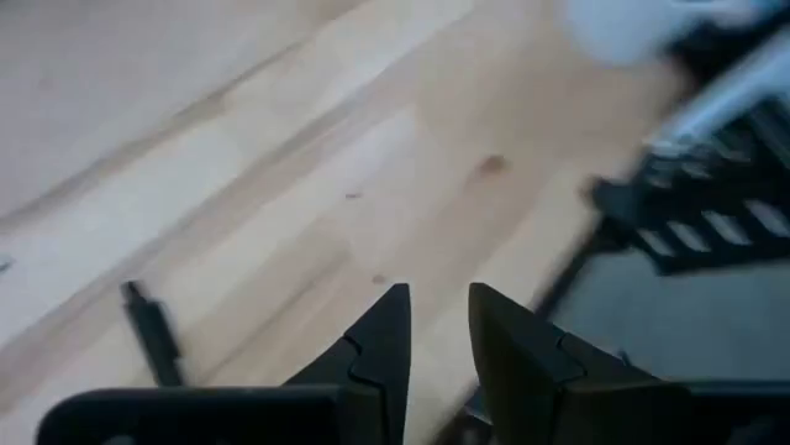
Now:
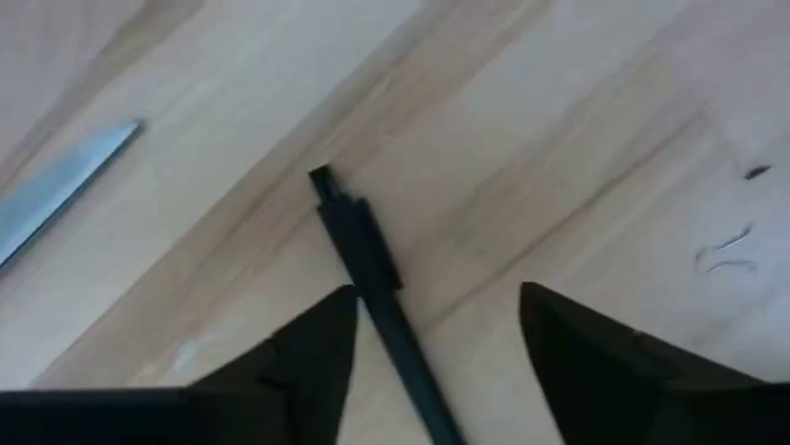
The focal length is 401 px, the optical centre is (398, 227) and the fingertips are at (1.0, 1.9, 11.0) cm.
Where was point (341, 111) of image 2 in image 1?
[151, 253]
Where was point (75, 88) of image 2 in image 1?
out of view
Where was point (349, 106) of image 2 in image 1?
[156, 251]
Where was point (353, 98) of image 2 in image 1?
[155, 247]
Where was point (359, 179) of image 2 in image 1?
[156, 291]
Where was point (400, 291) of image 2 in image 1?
[179, 360]
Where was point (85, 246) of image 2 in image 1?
out of view
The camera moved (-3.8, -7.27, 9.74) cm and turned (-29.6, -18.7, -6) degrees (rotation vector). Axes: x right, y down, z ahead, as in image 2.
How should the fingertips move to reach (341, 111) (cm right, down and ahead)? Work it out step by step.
Match in image 1: (151, 253)
Lens distortion: small
With the camera's turn undone = (151, 253) rotated by (29.6, 18.7, 6) degrees = (300, 22)
Shift in y = 22 - 111 = -89 px
Pixels from centre = 22 - 227 = -205 px
Depth = (focal length * move down - pixels from centre * move ahead) / shift = (401 * (-7.27) - (-205) * 9.74) / (-89) = (-2915.27 - (-1996.7)) / (-89) = -918.57 / (-89) = 10.3 cm
Right of the camera = (x - centre x) * depth / focal length = (341 - 398) * 10.3 / 401 = -1.5 cm
Down from the camera = (y - centre y) * depth / focal length = (111 - 227) * 10.3 / 401 = -3.0 cm
Offset = (right, down, depth) - fingertips = (-1.5, -3.0, 10.3) - (1.0, 1.9, 11.0) = (-2.5, -4.9, -0.7) cm
Between the fingers? no
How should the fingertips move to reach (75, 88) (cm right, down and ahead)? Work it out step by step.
Match in image 1: out of view, so can't triangulate
Depth by eye: about 10.6 cm
Right of the camera = (x - centre x) * depth / focal length = (75 - 398) * 10.6 / 401 = -8.5 cm
Down from the camera = (y - centre y) * depth / focal length = (88 - 227) * 10.6 / 401 = -3.7 cm
Offset = (right, down, depth) - fingertips = (-8.5, -3.7, 10.6) - (1.0, 1.9, 11.0) = (-9.5, -5.6, -0.4) cm
Between the fingers? no
